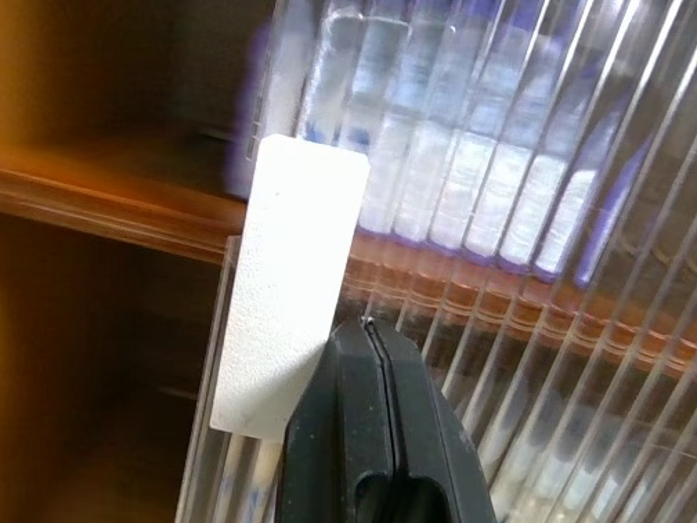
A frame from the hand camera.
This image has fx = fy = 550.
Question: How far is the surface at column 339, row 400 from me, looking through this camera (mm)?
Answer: 77 mm

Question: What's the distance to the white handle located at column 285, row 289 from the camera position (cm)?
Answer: 9.8 cm

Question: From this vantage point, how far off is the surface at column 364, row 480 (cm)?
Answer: 6.7 cm

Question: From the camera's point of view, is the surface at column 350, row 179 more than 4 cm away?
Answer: yep

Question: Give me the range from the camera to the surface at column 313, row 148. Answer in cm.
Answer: 9.6 cm

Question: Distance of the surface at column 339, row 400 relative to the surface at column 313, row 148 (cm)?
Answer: 4.4 cm

